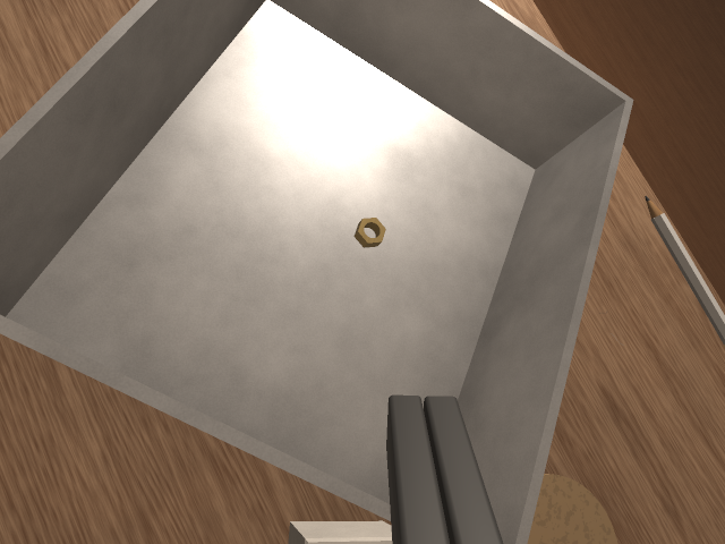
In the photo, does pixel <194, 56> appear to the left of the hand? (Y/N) Y.
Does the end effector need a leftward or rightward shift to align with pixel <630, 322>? right
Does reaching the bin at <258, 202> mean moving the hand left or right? Should be left.
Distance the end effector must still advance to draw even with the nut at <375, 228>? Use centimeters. Looks like 17.7 cm.
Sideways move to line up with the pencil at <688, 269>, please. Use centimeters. That's 23.8 cm to the right.
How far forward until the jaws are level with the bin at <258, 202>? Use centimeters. Around 16.7 cm forward.
